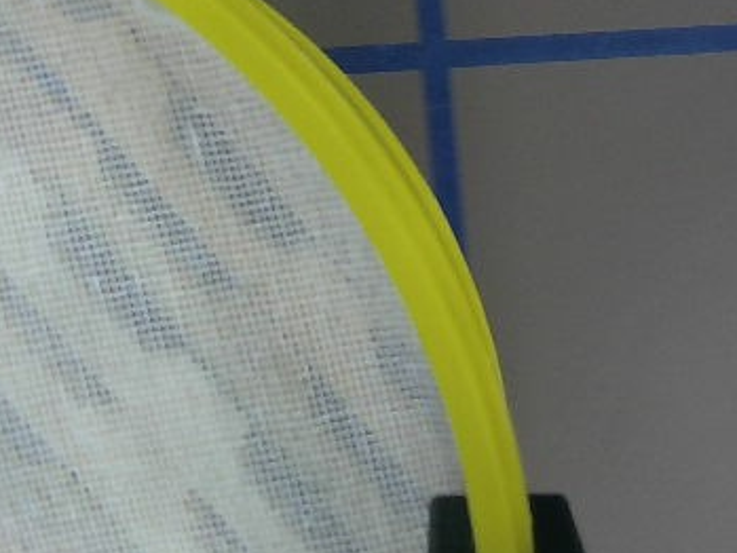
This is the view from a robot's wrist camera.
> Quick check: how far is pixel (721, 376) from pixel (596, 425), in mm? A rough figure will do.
That's roughly 48 mm.
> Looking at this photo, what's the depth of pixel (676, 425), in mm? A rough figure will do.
Depth: 347 mm.
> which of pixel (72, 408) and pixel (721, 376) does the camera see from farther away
Probably pixel (721, 376).
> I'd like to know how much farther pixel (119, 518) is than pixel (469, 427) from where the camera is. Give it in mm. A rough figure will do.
Depth difference is 49 mm.
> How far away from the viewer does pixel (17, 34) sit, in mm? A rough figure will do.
Close to 160 mm.
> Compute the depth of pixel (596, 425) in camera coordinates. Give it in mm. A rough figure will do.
I'd say 348 mm.
